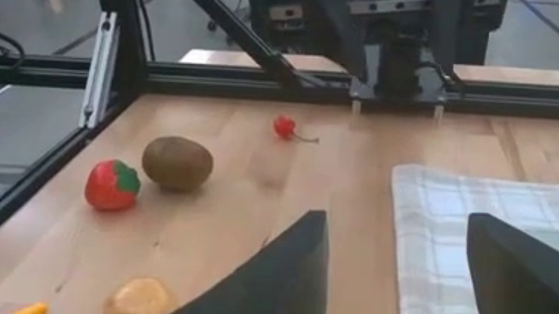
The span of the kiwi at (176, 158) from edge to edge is six centimetres.
